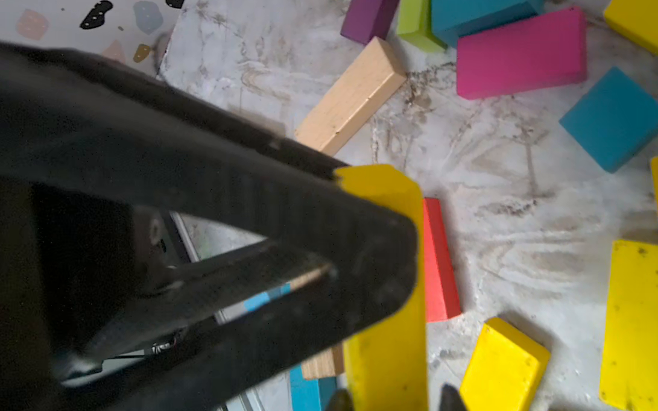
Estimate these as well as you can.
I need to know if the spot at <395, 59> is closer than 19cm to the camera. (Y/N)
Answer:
N
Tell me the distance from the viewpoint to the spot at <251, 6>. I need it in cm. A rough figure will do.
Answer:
37cm
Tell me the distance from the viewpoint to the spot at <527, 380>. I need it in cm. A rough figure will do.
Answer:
17cm
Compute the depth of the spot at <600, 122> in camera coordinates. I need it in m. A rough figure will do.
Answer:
0.15m
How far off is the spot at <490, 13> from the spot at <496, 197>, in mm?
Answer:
83mm
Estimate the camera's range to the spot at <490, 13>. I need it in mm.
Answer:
174mm
